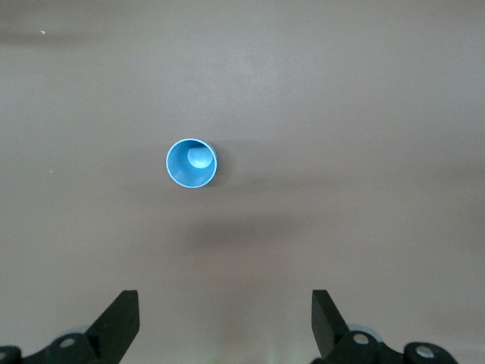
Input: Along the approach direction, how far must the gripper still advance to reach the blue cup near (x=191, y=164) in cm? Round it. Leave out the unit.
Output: 40
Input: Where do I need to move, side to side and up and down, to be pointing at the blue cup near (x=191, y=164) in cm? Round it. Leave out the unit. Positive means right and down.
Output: -9, -7
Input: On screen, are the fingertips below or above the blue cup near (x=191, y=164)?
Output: below
